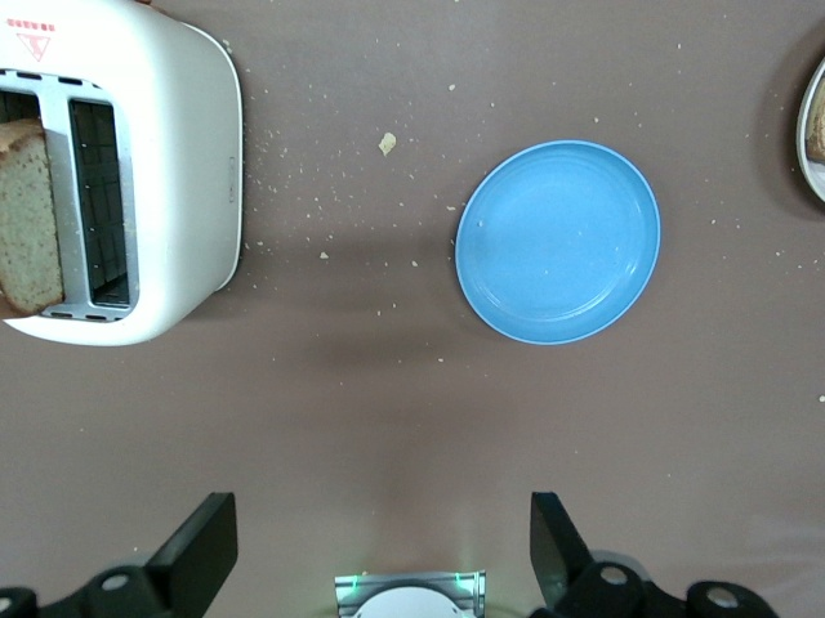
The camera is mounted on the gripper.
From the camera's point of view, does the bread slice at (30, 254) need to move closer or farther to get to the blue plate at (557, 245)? farther
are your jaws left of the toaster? no
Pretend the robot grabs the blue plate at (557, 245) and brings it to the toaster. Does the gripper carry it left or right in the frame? left
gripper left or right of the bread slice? right
